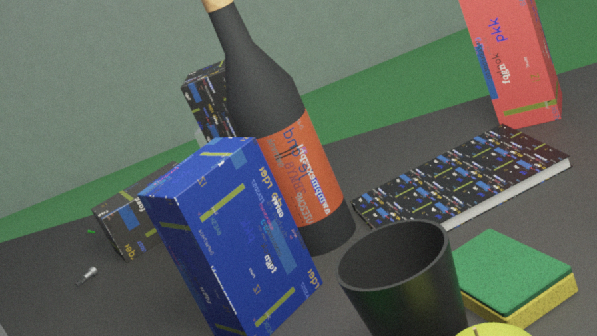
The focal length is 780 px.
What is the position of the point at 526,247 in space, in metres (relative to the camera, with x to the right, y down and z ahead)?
(0.195, 0.068, 0.670)

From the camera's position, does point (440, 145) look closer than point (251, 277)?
No

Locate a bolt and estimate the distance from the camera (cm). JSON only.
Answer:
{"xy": [88, 275], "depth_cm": 104.1}

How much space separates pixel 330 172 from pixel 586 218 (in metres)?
0.266

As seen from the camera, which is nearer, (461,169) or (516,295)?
(516,295)

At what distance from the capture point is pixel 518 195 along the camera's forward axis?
31.55 inches

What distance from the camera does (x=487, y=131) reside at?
929mm

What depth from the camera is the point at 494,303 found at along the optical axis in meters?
0.621

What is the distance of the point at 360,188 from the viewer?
3.159 ft

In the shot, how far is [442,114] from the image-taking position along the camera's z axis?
106.5 centimetres

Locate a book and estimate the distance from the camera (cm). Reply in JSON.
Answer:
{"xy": [464, 181], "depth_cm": 84.4}

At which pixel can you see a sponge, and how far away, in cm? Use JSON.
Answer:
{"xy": [510, 279], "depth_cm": 64.0}

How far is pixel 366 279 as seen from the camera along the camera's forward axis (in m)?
0.625

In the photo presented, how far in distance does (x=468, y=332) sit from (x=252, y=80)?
1.190 feet

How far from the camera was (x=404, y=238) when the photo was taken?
625 millimetres

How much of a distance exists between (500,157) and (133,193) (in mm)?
488

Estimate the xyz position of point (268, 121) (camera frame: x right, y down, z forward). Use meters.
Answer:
(-0.030, -0.048, 0.793)

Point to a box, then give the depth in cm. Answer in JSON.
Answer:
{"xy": [232, 238], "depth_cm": 72.3}

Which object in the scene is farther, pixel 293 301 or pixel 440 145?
pixel 440 145

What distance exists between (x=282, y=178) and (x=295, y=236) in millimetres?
73

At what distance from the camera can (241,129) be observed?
811mm
